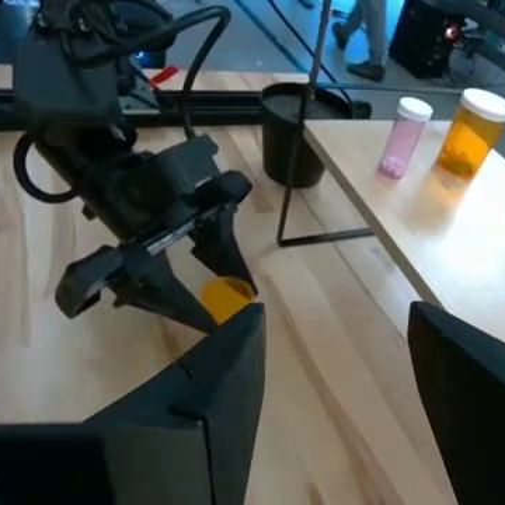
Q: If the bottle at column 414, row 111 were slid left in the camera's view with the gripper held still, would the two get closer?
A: Yes
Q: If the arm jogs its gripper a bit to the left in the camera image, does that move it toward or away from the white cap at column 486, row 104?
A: Away from
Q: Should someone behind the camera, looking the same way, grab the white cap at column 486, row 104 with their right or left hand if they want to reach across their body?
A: Left
